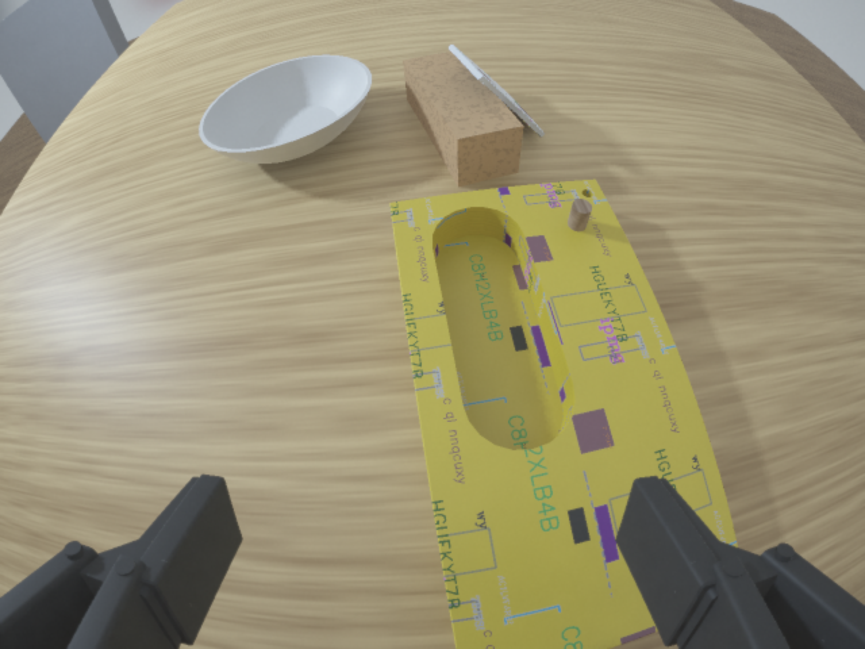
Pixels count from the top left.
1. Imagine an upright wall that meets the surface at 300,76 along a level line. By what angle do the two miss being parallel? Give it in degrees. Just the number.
35
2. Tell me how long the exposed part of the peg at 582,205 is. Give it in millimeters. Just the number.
13
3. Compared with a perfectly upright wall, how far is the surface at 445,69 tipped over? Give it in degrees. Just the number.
90
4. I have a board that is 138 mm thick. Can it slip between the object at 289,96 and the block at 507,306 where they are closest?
no
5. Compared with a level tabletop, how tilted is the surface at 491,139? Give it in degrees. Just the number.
89
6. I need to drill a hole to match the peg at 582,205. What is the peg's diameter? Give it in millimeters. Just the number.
10
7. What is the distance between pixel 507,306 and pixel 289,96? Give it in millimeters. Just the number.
257
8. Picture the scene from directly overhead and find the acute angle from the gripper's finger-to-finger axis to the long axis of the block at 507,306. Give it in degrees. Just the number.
81
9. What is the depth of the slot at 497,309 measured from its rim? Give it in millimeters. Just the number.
22
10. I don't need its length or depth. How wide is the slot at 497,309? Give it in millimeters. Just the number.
45
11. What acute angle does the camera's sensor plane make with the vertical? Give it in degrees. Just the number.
61
